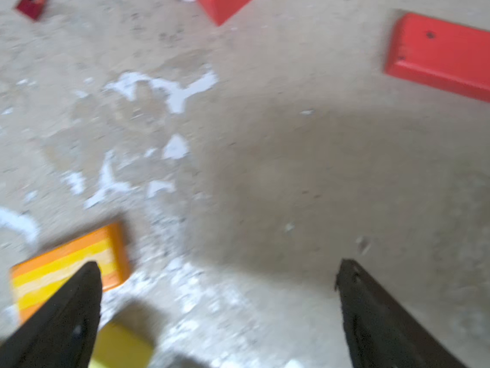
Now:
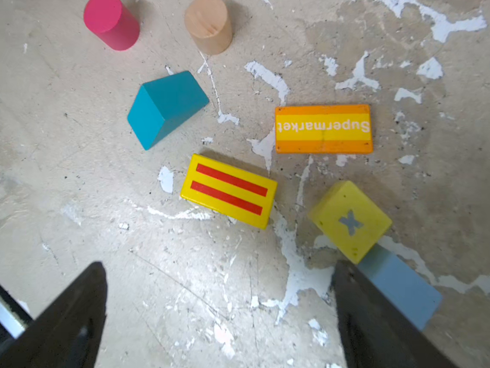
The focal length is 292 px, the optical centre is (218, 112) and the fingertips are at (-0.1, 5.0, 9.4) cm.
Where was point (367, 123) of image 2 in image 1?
[109, 250]
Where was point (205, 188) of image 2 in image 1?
out of view
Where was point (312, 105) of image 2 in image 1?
[59, 243]
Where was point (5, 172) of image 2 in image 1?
out of view
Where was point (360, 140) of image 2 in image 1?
[105, 275]
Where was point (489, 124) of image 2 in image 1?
[244, 189]
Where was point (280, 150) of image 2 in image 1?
[25, 317]
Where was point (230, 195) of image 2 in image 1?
out of view
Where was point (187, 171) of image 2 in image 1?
out of view
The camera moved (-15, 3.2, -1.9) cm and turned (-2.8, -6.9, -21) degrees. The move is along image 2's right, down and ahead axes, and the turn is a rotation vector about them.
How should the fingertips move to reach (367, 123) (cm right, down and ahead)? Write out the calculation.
Same point in image 1: (109, 250)
Lens distortion: small
Corrected for the turn = (109, 250) rotated by (2.8, 6.9, 21) degrees = (112, 189)
Disparity in x = 112 - 367 = -255 px
Pixels from centre = 112 - 218 = -106 px
Depth = (focal length × move right - pixels from centre × move ahead) / disparity = (292 × (-15) - (-106) × (-1.9)) / (-255) = (-4380 - 201.4) / (-255) = -4581.4 / (-255) = 18.0 cm
Right of the camera = (x - centre x) × depth / focal length = (367 - 218) × 18.0 / 292 = 9.2 cm
Down from the camera = (y - centre y) × depth / focal length = (123 - 112) × 18.0 / 292 = 0.7 cm
Offset = (right, down, depth) - fingertips = (9.2, 0.7, 18.0) - (-0.1, 5.0, 9.4) = (9.3, -4.3, 8.6) cm
Between the fingers? no
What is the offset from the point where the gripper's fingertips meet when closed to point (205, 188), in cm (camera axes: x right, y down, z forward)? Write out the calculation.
Same point in image 1: out of view, so can't triangulate
Depth by eye ≈ 19.0 cm
Right of the camera ≈ -0.8 cm
Down from the camera ≈ 4.7 cm
Offset = (right, down, depth) - fingertips = (-0.8, 4.7, 19.0) - (-0.1, 5.0, 9.4) = (-0.7, -0.3, 9.6) cm
Between the fingers? no
